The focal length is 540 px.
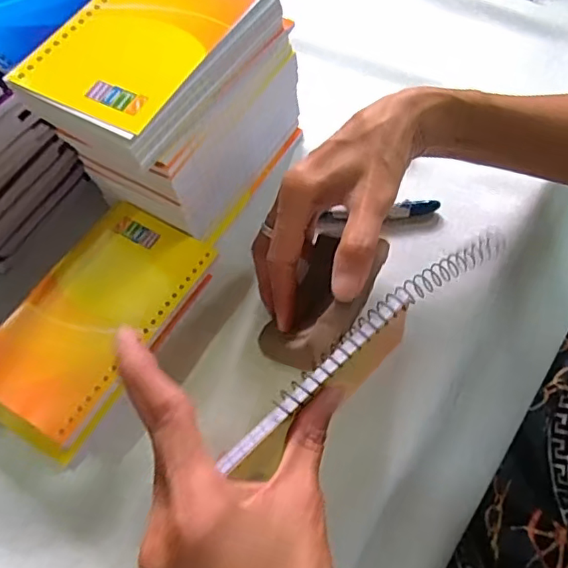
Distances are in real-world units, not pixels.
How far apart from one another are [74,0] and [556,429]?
487mm

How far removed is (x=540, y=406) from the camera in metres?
0.434

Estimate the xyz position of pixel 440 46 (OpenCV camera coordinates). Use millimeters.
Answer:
(147, -224, 460)

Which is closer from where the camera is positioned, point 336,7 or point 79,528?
point 79,528

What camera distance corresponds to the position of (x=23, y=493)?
1.186ft

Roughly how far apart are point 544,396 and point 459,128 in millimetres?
254

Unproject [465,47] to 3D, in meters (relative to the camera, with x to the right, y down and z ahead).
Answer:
(0.169, -0.223, 0.454)

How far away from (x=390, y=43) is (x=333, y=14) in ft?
0.207

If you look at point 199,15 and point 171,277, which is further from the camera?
point 171,277

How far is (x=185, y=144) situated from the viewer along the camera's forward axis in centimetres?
31.8

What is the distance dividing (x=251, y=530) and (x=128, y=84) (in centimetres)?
21.7

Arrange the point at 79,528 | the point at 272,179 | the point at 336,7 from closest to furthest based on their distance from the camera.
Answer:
1. the point at 79,528
2. the point at 272,179
3. the point at 336,7

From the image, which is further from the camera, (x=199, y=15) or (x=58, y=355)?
(x=58, y=355)

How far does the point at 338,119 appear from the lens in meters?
0.500

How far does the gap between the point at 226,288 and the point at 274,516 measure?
177mm

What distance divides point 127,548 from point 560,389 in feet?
1.072

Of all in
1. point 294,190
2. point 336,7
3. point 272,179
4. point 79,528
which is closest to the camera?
point 294,190

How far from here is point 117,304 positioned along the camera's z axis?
14.45 inches

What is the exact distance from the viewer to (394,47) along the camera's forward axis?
0.470 m

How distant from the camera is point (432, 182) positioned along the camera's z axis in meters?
0.394

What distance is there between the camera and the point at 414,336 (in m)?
0.334

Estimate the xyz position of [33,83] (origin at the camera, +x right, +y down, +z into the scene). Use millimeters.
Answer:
(-123, -105, 295)

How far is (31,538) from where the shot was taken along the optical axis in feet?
1.153
